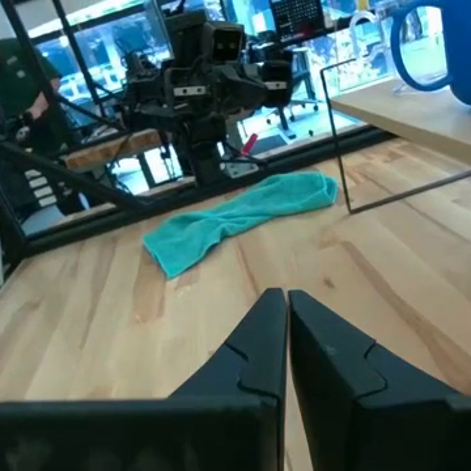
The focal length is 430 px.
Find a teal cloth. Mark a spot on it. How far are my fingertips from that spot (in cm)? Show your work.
Where the fingertips would meet: at (295, 306), depth ≈ 10.9 cm
Teal cloth: at (301, 191), depth ≈ 60.1 cm
Ahead = object depth - fingertip depth = 60.1 - 10.9 = 49.2 cm
Right of the fingertips ≈ 5.6 cm
Down from the fingertips ≈ -7.8 cm
Total distance = √(ahead² + right² + down²) = √(49.2² + 5.6² + (-7.8)²) = 50.1 cm
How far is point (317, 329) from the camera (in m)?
0.083
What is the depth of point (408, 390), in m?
0.061
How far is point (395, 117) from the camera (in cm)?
34.1
